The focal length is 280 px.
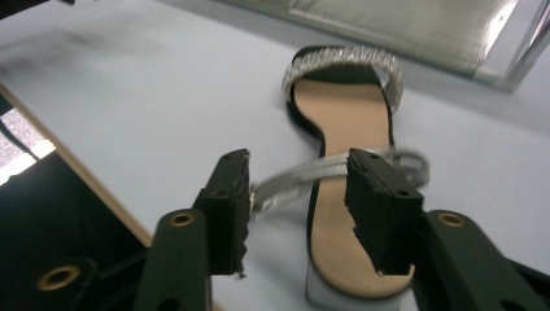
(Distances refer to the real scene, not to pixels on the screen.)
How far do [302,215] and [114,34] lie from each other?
1.205 feet

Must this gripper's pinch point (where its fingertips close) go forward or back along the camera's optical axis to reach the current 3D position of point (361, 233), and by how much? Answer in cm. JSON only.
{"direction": "back", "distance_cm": 2.5}

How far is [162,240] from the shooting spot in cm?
6.2

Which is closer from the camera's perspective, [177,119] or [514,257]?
[514,257]

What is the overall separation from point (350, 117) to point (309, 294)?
13.4 cm

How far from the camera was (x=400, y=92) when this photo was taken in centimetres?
24.0

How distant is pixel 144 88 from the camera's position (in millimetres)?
305

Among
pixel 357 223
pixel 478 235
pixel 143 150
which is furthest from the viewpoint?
pixel 143 150

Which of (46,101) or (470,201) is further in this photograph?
(46,101)

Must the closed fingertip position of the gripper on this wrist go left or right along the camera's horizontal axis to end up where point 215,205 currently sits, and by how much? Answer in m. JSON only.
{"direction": "left", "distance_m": 0.024}

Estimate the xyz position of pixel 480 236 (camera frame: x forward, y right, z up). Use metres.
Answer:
(0.062, 0.046, -0.018)

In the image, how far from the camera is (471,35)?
0.307 meters

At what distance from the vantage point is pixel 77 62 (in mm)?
350

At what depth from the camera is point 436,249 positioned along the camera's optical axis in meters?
0.062

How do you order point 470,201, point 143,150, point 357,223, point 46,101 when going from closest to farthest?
1. point 357,223
2. point 470,201
3. point 143,150
4. point 46,101

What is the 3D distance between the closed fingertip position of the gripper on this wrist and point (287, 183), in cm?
7.8

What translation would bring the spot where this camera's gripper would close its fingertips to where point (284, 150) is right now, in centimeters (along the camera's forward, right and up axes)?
(12.4, 0.0, 1.0)

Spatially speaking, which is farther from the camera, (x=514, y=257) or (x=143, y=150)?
(x=143, y=150)

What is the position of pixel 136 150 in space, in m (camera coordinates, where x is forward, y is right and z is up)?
(0.253, -0.124, 0.004)

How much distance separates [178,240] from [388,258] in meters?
0.054

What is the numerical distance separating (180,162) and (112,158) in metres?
0.066

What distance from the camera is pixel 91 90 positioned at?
0.314 meters

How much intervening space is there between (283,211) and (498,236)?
139mm

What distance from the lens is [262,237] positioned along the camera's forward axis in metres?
0.193

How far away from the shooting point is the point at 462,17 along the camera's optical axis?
32.9 cm

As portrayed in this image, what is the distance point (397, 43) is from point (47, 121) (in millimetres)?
380

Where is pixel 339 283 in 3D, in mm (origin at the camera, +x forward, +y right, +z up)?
(158, 36, -72)
